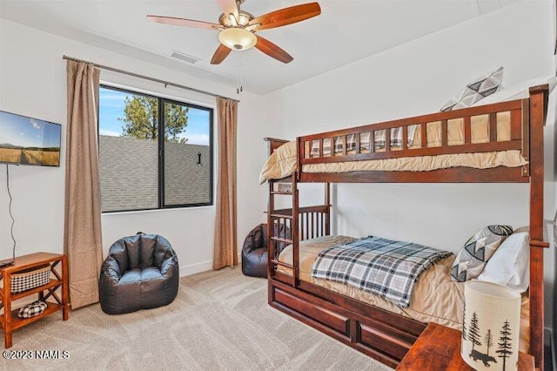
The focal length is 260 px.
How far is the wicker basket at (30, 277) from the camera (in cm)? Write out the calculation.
Edges: (10, 285), (50, 272)
Actual size ≈ 36.8 cm
Size in pixels = sqrt((50 - 10)^2 + (285 - 272)^2) = 42 px
Depth = focal length * actual size / size in pixels = 260 * 36.8 / 42 = 227.8 cm
